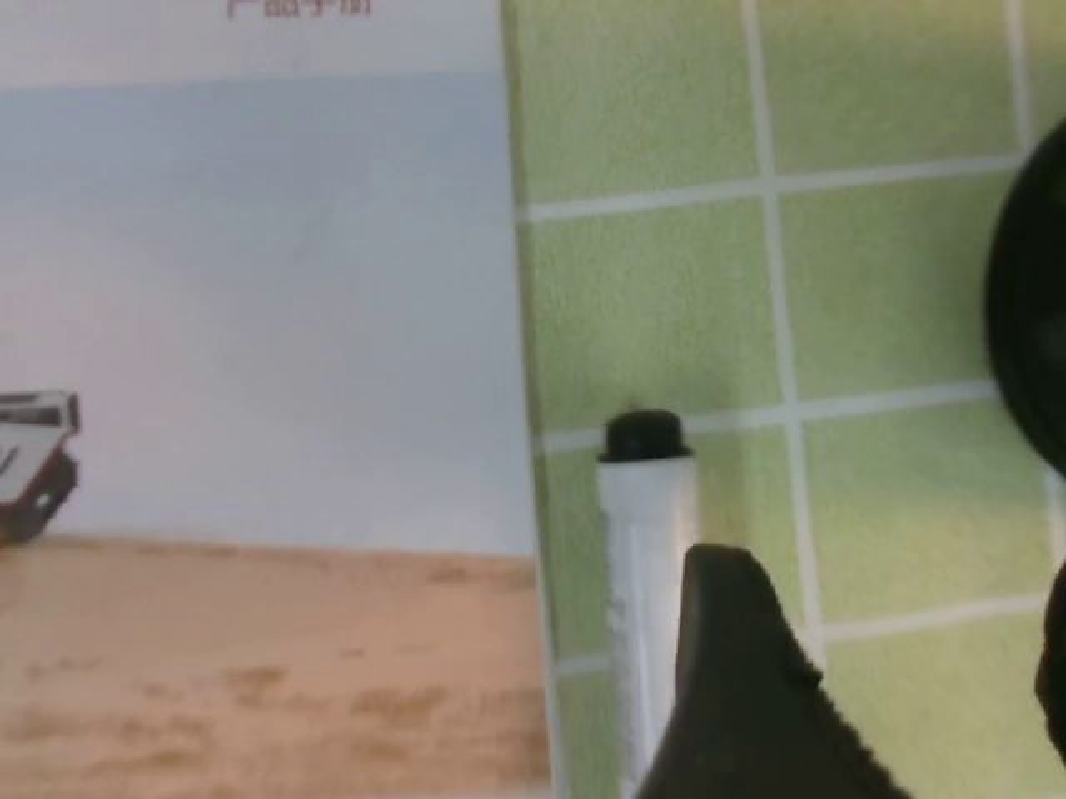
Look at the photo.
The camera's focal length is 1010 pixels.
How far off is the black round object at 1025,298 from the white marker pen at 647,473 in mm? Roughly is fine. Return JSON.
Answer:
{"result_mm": 71}
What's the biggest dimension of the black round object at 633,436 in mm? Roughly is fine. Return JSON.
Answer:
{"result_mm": 13}
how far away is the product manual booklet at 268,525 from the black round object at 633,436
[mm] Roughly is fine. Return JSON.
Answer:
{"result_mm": 63}
